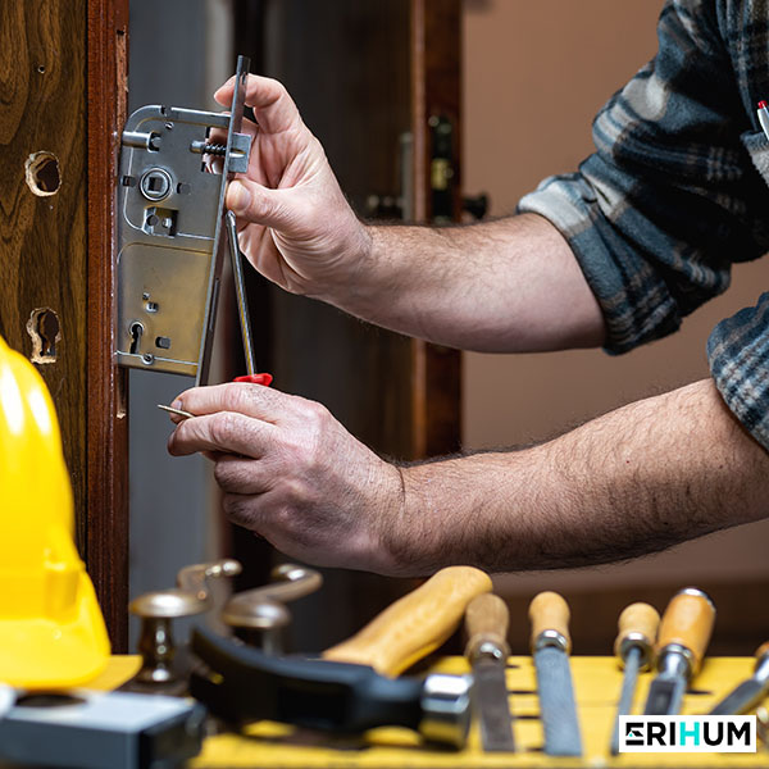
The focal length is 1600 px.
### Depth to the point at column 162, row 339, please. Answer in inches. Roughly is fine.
36

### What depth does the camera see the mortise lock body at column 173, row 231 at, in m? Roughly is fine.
0.91

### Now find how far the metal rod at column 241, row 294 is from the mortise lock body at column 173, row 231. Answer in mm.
62

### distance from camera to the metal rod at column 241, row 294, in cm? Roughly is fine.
95

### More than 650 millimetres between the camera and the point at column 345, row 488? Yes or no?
Yes

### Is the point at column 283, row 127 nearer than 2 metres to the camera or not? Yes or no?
Yes

